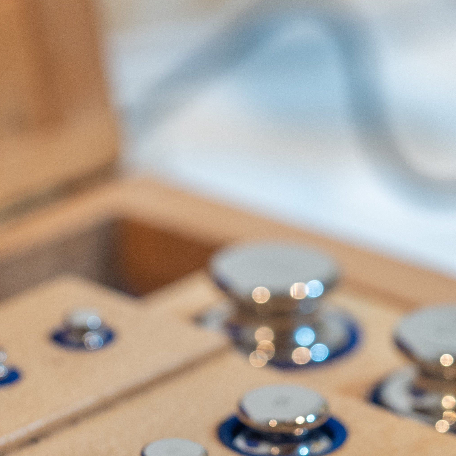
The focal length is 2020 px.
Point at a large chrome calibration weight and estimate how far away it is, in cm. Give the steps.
Position in the image: (280, 304)
Edge pixels: (213, 256), (345, 351)
Span in pixels = sqrt((345 - 213)^2 + (351 - 256)^2) = 163 px
True span: about 3.5 cm
Depth = focal length * true span / span in pixels = 2020 * 3.5 / 163 = 43.4 cm
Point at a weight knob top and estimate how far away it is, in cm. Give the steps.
Position in the image: (274, 276)
Edge pixels: (211, 271), (337, 281)
Span in pixels = sqrt((337 - 211)^2 + (281 - 271)^2) = 126 px
True span: about 2.7 cm
Depth = focal length * true span / span in pixels = 2020 * 2.7 / 126 = 43.3 cm
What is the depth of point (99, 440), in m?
0.37
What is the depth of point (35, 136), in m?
0.50
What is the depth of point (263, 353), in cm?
43.0
